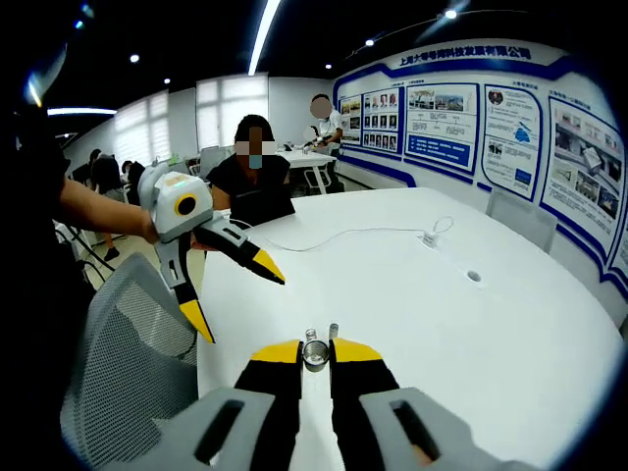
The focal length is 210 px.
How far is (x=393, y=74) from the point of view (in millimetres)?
2152

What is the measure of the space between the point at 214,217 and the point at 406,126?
3.008 m

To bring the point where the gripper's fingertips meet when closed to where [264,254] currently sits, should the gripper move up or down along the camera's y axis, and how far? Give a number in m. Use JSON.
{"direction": "up", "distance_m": 0.048}

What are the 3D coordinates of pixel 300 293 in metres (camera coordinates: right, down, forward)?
(-0.032, 0.096, 0.380)

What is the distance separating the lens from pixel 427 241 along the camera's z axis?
0.517 metres

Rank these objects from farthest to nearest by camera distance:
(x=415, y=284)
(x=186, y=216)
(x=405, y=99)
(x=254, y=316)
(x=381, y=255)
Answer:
(x=405, y=99) → (x=381, y=255) → (x=415, y=284) → (x=254, y=316) → (x=186, y=216)

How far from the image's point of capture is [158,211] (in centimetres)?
16.3

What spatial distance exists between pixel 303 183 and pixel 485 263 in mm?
2333

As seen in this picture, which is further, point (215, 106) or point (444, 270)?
point (215, 106)

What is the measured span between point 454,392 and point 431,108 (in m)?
2.796

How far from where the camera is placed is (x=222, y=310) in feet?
1.094

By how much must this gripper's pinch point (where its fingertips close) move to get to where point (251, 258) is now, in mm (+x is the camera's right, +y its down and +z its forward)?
(-81, -43, 107)

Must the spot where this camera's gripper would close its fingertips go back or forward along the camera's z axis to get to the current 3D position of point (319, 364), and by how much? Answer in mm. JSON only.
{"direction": "back", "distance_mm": 21}

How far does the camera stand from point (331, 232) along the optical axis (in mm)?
599

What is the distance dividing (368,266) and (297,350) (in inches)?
15.05

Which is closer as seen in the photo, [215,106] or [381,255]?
[381,255]

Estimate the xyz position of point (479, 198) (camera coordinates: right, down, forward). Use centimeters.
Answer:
(173.0, -47.2, 167.6)

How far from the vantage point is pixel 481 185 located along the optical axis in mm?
1608

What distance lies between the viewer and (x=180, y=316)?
29.9cm

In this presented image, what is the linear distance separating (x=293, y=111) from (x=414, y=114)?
2830 mm

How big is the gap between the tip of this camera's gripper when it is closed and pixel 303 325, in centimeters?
20.5

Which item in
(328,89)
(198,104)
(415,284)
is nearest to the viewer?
(415,284)

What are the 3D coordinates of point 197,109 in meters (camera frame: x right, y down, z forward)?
(-2.559, -2.846, 3.166)

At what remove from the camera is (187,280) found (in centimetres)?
19.1

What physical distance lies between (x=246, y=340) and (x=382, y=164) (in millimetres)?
3433

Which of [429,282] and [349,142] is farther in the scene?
[349,142]

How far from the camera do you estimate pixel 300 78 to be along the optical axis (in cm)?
359.4
